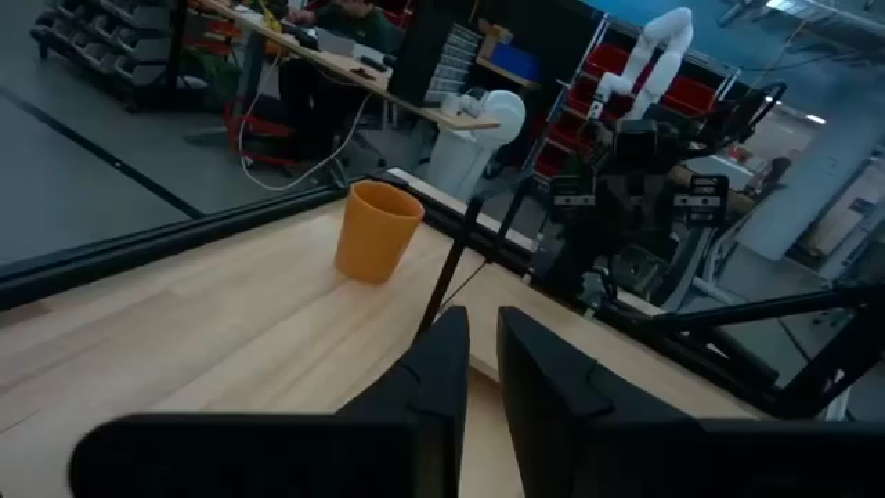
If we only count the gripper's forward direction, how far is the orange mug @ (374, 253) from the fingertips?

Something like 38.3 centimetres.

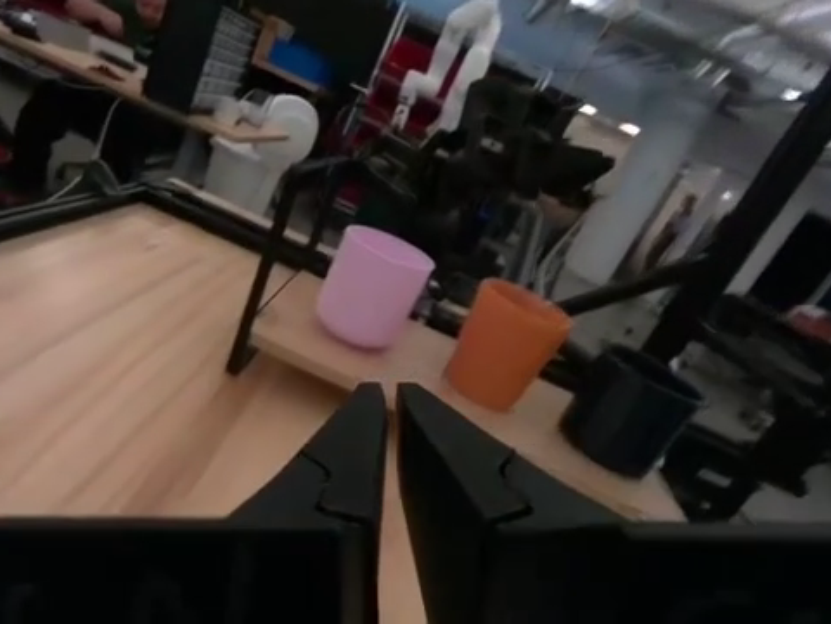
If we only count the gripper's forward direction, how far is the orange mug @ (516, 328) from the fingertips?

Something like 35.5 centimetres.

